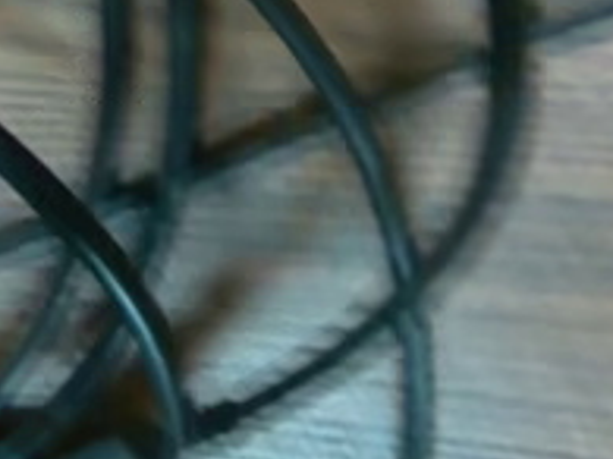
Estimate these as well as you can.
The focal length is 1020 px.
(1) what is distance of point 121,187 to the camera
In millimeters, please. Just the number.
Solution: 148
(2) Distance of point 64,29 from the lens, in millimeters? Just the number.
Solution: 141
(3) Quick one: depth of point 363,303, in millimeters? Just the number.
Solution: 156
